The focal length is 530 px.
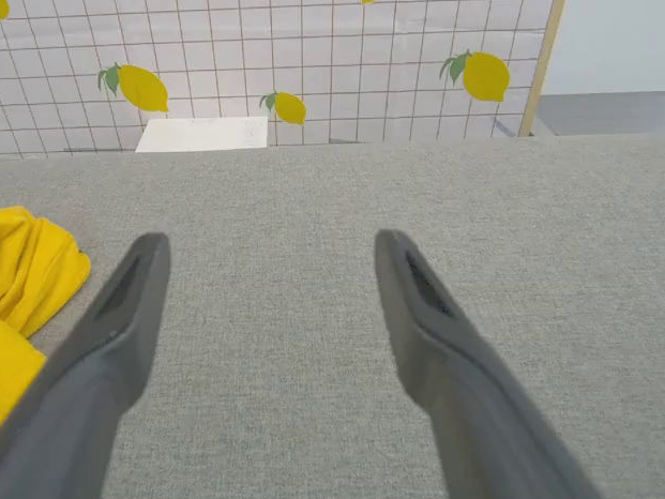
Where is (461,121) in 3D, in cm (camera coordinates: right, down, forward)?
(22.7, -23.2, 96.4)

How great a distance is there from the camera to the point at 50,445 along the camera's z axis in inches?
2.45

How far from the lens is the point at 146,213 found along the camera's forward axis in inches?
13.48

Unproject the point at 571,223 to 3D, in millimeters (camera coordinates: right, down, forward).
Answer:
(144, -17, 341)

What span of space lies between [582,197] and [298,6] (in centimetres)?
59.6

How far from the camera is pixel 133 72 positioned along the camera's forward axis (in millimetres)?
838

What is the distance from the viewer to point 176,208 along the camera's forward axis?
1.137 feet

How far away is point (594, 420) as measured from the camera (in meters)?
0.239

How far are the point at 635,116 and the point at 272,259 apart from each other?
3.803 feet

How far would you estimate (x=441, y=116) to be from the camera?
0.954m

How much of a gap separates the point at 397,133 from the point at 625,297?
2.355ft

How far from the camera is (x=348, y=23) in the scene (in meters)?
0.824

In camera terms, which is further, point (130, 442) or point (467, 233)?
point (467, 233)

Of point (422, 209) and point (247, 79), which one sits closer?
point (422, 209)

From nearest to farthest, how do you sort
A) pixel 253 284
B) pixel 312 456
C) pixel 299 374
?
1. pixel 312 456
2. pixel 299 374
3. pixel 253 284

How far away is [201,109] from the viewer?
2.946 ft

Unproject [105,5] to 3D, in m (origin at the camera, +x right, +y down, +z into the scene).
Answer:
(-0.359, -0.390, 0.760)

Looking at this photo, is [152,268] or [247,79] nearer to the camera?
[152,268]

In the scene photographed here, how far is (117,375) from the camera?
0.254 ft

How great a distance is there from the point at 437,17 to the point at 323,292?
2.279ft

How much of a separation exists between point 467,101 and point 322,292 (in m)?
0.750

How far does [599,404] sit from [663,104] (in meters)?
1.168

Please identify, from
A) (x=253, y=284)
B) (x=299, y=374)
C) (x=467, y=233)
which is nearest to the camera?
(x=299, y=374)
